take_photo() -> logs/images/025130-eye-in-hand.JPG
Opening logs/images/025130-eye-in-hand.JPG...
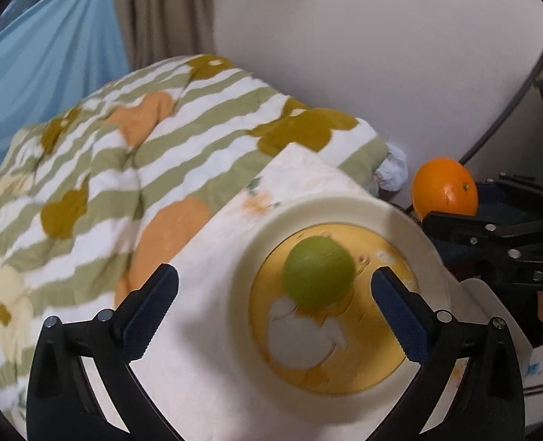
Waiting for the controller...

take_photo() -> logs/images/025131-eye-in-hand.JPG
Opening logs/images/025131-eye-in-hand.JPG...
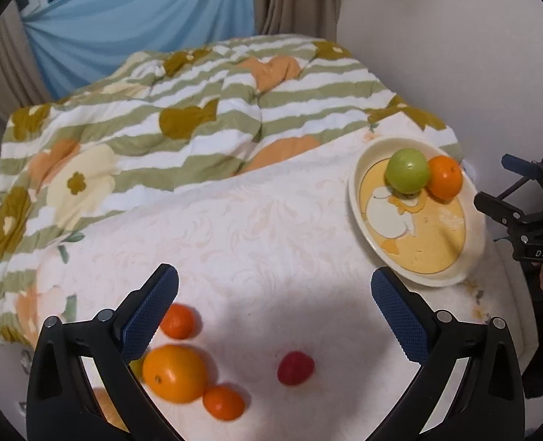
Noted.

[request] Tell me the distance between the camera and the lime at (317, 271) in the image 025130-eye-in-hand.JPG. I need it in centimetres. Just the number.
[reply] 15.4
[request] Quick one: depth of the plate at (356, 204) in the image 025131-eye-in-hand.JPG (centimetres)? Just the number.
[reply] 21.3
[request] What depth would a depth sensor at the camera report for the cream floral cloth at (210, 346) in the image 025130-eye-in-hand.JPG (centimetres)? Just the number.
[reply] 16.8
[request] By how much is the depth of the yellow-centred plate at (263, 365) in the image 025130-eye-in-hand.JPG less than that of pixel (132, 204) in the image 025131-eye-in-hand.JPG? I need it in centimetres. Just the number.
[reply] 30.1
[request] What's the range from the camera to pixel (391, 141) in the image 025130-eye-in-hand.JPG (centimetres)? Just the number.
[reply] 63.5
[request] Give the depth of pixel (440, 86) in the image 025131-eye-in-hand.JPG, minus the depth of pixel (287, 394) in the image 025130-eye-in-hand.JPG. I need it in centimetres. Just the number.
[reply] 41.3
